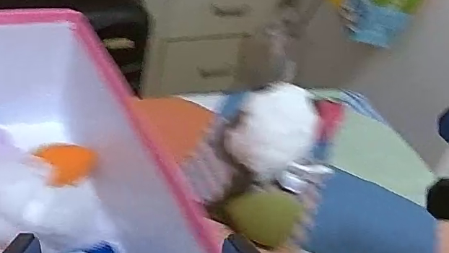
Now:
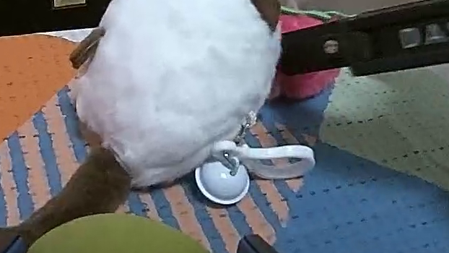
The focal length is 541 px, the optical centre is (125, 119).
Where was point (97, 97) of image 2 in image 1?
[243, 142]
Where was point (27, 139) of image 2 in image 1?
[198, 159]
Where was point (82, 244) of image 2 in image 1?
[262, 201]
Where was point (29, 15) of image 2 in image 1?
hidden
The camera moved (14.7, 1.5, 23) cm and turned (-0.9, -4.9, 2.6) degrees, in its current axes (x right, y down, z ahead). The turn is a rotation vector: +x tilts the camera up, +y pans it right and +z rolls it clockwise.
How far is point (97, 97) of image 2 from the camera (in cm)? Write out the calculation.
In image 1: (243, 142)
Lens distortion: small
Without the rotation = (243, 142) rotated by (0.9, 4.9, -2.6) degrees = (293, 127)
Shift in x = 293 − 97 = 196 px
Pixels from centre = 293 − 125 = 168 px
Depth = (focal length × move right − pixels from centre × move ahead) / shift = (541 × 14.7 − 168 × 23) / 196 = (7952.7 − 3864) / 196 = 4088.7 / 196 = 20.9 cm
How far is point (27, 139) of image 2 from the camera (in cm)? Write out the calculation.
In image 1: (198, 159)
Lens distortion: small
Without the rotation = (198, 159) rotated by (0.9, 4.9, -2.6) degrees = (247, 147)
Shift in x = 247 − 27 = 220 px
Pixels from centre = 247 − 125 = 122 px
Depth = (focal length × move right − pixels from centre × move ahead) / shift = (541 × 14.7 − 122 × 23) / 220 = (7952.7 − 2806) / 220 = 5146.7 / 220 = 23.4 cm
